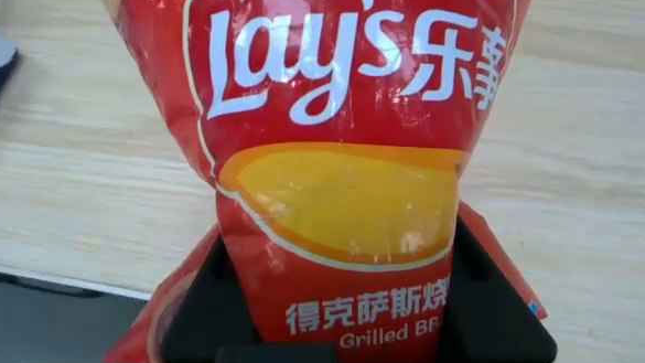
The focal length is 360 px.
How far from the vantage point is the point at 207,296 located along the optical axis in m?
0.078

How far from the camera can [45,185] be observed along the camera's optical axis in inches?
11.02

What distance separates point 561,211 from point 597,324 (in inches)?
2.77

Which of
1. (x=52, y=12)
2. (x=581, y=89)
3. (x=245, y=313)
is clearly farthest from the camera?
(x=52, y=12)

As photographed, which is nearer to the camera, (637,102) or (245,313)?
(245,313)

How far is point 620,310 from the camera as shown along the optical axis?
0.220 metres

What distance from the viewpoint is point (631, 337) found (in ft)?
0.706

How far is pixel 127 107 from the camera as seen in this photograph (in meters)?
0.296

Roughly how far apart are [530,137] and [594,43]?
0.091m

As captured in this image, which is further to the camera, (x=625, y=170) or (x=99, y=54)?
(x=99, y=54)

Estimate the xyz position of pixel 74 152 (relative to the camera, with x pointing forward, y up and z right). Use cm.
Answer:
(28.7, 2.3, -20.1)

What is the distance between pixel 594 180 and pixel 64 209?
383 millimetres

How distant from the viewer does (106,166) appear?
28.0 cm

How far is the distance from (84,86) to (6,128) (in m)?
0.076

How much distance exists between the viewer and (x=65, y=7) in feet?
1.127

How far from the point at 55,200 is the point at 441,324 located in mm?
307

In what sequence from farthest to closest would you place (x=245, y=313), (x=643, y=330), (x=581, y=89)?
(x=581, y=89)
(x=643, y=330)
(x=245, y=313)

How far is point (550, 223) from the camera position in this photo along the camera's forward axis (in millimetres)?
241

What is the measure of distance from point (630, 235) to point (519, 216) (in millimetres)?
64

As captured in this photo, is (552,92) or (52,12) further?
(52,12)

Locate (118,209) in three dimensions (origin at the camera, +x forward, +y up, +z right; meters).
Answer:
(0.268, -0.021, -0.153)

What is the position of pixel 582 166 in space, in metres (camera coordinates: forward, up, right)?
(0.250, 0.010, 0.177)

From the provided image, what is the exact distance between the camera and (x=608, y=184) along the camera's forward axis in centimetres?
24.5
